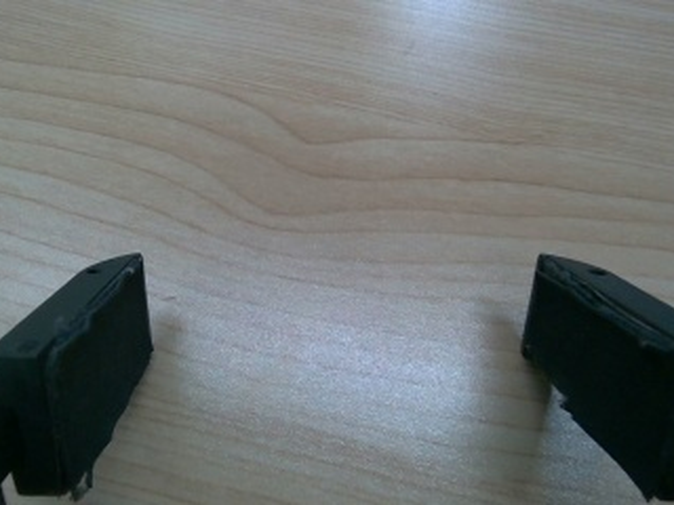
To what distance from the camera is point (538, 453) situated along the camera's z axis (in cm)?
9.6

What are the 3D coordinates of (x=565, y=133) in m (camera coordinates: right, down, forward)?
(0.064, -0.034, 0.135)

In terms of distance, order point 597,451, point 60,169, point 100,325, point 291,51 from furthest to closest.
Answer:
point 291,51 → point 60,169 → point 597,451 → point 100,325

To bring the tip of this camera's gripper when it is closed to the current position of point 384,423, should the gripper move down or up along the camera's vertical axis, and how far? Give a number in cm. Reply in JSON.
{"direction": "down", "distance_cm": 2.9}

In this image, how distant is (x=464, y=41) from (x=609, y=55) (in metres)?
0.04

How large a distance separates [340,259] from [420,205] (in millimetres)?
27

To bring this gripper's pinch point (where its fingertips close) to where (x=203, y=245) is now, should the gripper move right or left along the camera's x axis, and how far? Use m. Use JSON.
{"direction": "left", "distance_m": 0.032}

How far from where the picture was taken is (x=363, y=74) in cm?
14.1

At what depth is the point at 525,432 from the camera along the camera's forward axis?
9.8cm

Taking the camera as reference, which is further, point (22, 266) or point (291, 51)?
point (291, 51)

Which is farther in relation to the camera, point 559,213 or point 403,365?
point 559,213

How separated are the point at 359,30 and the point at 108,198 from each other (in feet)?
0.31

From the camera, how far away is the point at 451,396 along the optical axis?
0.327 feet

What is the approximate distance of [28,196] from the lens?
11.3cm

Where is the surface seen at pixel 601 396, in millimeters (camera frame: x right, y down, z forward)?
(40, 22, 73)

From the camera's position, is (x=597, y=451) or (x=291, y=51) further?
(x=291, y=51)

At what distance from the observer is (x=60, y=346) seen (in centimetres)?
5.7

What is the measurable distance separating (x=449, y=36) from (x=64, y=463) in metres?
0.15

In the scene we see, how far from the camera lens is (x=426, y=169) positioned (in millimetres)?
126

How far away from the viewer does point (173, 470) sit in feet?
0.29

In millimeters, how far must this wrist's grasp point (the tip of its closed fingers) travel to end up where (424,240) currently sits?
25

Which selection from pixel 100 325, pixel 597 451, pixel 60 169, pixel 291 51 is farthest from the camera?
pixel 291 51

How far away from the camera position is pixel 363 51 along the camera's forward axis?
14.5 centimetres

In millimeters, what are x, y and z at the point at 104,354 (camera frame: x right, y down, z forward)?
(-36, 16, 68)

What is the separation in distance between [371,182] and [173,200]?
0.05 meters

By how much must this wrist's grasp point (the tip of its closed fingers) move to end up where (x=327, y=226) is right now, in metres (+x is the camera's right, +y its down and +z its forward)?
(-0.001, -0.013, 0.003)

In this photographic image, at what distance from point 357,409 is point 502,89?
104 mm
